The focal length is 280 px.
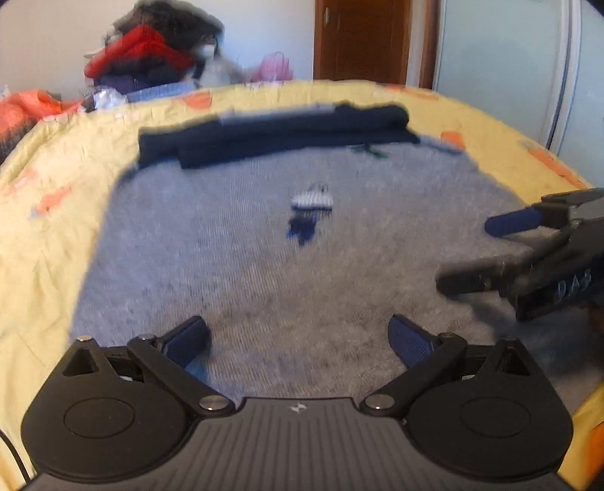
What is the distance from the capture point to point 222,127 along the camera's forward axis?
1.112 feet

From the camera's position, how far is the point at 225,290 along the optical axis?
0.167 meters

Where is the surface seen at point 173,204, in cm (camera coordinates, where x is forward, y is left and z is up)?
(23.4, 11.0, 4.2)

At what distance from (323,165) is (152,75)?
1.526 m

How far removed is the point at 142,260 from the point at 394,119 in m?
0.377

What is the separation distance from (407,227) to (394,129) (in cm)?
23.5

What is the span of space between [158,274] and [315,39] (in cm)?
243.9

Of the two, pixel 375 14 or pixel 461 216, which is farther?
pixel 375 14

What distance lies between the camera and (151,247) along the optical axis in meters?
0.193

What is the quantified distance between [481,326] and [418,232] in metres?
0.091

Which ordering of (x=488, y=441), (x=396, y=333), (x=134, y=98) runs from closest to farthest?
(x=488, y=441) → (x=396, y=333) → (x=134, y=98)

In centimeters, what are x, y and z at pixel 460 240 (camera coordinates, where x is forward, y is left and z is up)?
(20.3, -13.3, 0.9)

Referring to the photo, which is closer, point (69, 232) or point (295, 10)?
point (69, 232)

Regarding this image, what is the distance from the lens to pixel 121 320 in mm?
146

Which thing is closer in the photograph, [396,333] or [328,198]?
[396,333]

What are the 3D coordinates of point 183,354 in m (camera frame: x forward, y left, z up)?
(0.106, 0.047, -0.043)

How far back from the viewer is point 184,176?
270mm

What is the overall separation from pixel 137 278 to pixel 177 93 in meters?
0.784

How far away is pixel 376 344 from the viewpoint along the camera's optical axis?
14.0 cm

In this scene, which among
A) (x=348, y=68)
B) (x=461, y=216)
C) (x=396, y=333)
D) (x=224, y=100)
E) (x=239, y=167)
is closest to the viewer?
(x=396, y=333)

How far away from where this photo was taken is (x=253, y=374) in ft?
0.420

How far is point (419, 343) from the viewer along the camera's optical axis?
9.9 centimetres

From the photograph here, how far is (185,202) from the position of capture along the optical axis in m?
0.236
